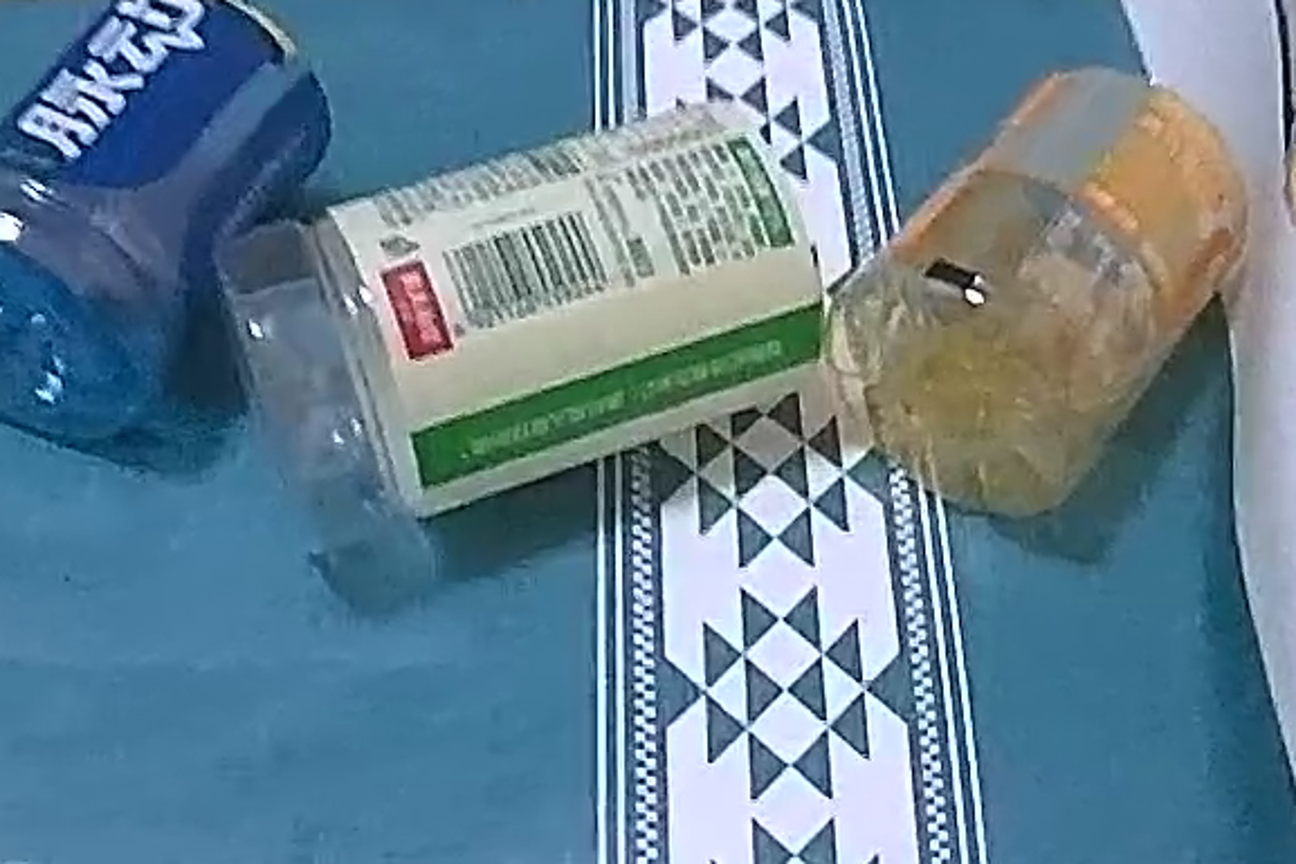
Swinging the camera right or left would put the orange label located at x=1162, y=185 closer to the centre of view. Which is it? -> right
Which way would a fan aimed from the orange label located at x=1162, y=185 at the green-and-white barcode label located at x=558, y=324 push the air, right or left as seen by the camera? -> left
